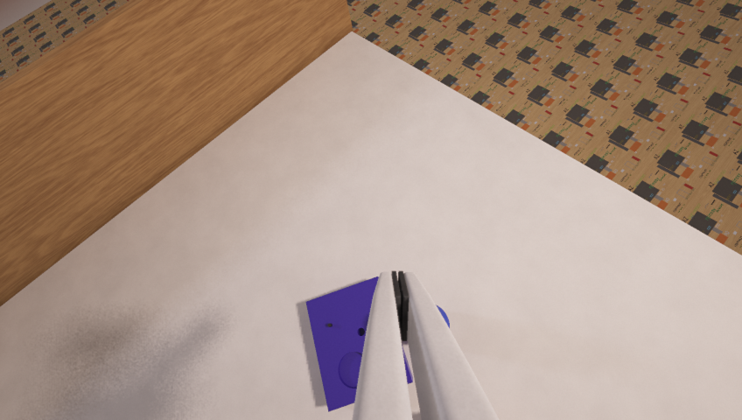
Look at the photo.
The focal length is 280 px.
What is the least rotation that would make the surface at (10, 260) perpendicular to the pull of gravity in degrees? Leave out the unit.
90

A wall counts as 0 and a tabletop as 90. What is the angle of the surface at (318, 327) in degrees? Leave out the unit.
90

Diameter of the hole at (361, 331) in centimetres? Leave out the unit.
1

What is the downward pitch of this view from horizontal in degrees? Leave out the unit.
66

